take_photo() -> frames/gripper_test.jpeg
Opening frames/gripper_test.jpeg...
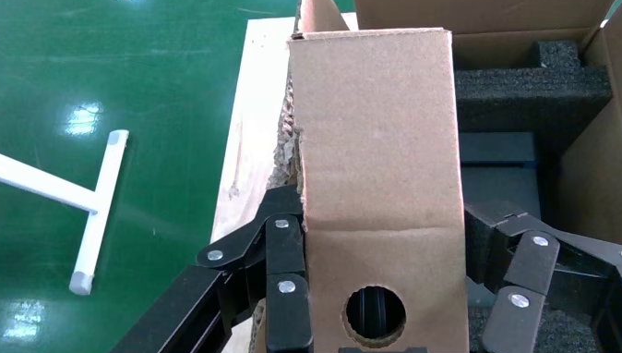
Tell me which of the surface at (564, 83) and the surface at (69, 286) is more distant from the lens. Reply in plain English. The surface at (69, 286) is further away.
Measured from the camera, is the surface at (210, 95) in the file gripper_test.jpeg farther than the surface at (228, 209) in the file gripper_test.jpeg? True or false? True
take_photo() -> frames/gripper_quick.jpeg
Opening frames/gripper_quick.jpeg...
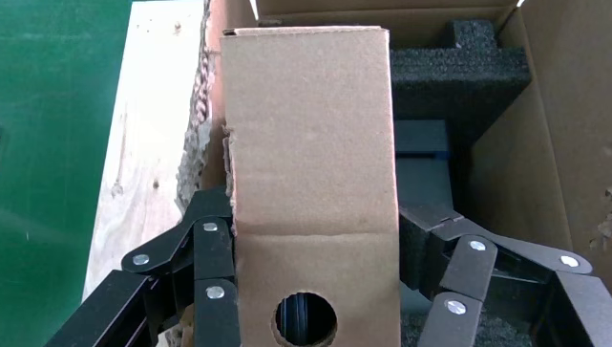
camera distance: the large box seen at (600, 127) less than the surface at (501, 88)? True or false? True
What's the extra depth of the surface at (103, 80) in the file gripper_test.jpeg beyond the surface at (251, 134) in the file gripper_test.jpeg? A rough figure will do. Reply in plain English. by 35 centimetres
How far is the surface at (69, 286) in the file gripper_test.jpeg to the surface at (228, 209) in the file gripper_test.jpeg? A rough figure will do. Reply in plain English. roughly 64 centimetres
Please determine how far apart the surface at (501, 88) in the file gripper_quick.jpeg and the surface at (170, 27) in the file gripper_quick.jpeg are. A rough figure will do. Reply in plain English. That's roughly 106 centimetres.
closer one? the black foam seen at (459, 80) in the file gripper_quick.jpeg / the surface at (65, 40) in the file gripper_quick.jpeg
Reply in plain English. The black foam seen at (459, 80) in the file gripper_quick.jpeg is in front.
